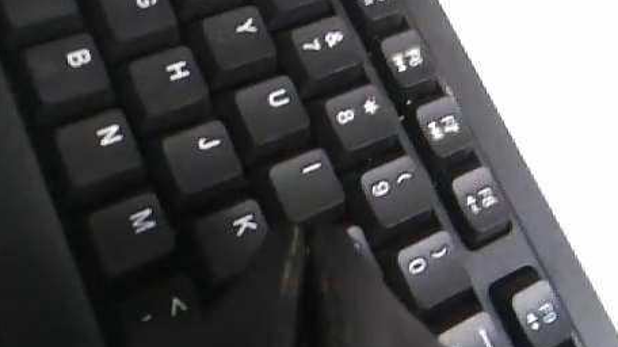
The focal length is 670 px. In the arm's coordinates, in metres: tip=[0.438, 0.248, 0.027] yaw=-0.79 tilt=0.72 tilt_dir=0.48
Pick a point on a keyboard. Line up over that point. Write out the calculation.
Keyboard: pixel (159, 42)
Going straight down, the gripper lands at: (277, 313)
Offset right in the picture ≈ -0.029 m
Offset up in the picture ≈ 0.059 m
Picture right, in the arm's axes = (cos(yaw), sin(yaw)) = (cos(-0.79), sin(-0.79)) = (0.704, -0.710)
Picture up, in the arm's axes = (-sin(yaw), cos(yaw)) = (0.710, 0.704)
Move = offset right × picture right + offset up × picture up = -0.029 × (0.704, -0.710) + 0.059 × (0.710, 0.704) = (0.021, 0.062) m
Target = tip + move = (0.438, 0.248) + (0.021, 0.062) = (0.459, 0.310) m
Distance to move = √(0.021² + 0.062²) = 0.065 m
Lined up before moving (within 0.02 m)? 0.065 ≥ 0.02, so no
